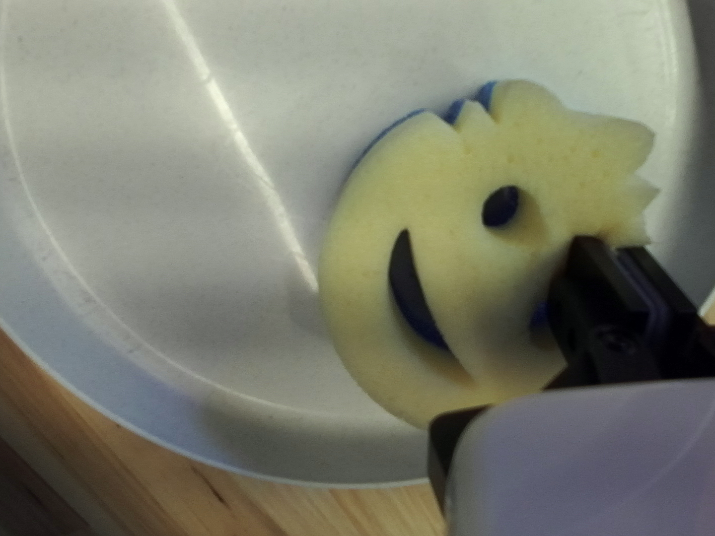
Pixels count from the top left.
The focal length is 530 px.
Operator: please estimate depth for the plate at [142, 178]
Robot: roughly 17.9 cm
Operator: Compare the spot at [483, 286] with the spot at [134, 204]: which one is closer to the camera?
Robot: the spot at [483, 286]
Operator: I want to know how far the sponge at [460, 239] is from the camera.
Robot: roughly 15.0 cm
Operator: Please report the distance between the lens and the spot at [695, 149].
Robot: roughly 17.0 cm
Operator: How far does the spot at [461, 371] lie from the point of view of this shot?
Robot: roughly 16.6 cm
Operator: the depth at the spot at [689, 117]?
Robot: roughly 16.8 cm
Operator: the depth at the spot at [407, 148]?
Robot: roughly 14.8 cm
